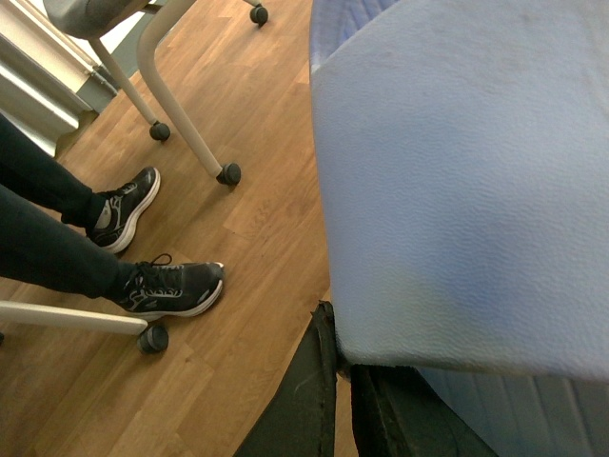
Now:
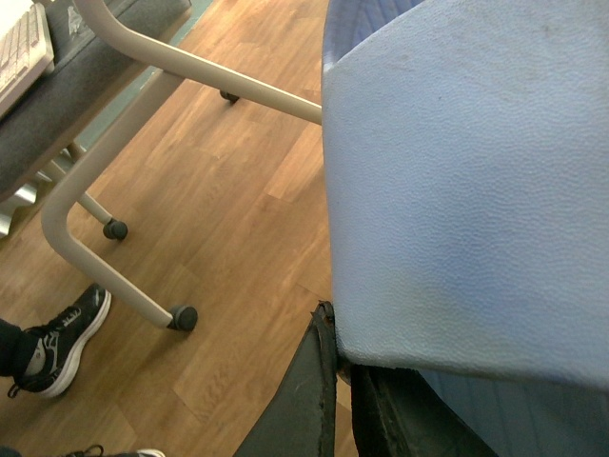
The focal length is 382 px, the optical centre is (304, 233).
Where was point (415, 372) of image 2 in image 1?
on the gripper
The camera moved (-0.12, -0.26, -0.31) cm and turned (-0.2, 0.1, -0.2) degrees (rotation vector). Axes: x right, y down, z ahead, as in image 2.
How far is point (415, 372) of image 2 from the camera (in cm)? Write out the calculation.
Same point in image 1: it moves with the camera, so can't triangulate
Depth ≈ 6.9 cm
